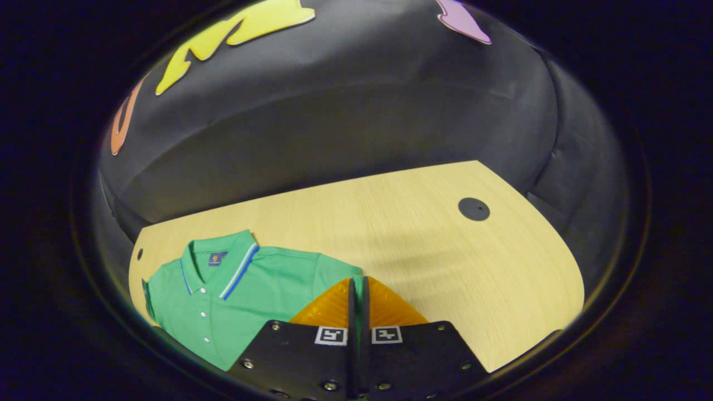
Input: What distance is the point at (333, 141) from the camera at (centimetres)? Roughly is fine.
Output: about 28 centimetres
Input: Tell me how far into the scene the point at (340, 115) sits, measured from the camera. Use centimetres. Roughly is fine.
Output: about 25 centimetres
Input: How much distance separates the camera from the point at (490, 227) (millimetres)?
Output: about 199 millimetres
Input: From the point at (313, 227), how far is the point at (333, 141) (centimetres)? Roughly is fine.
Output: about 16 centimetres
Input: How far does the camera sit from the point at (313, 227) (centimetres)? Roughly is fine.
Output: about 24 centimetres
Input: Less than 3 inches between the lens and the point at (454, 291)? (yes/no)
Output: no
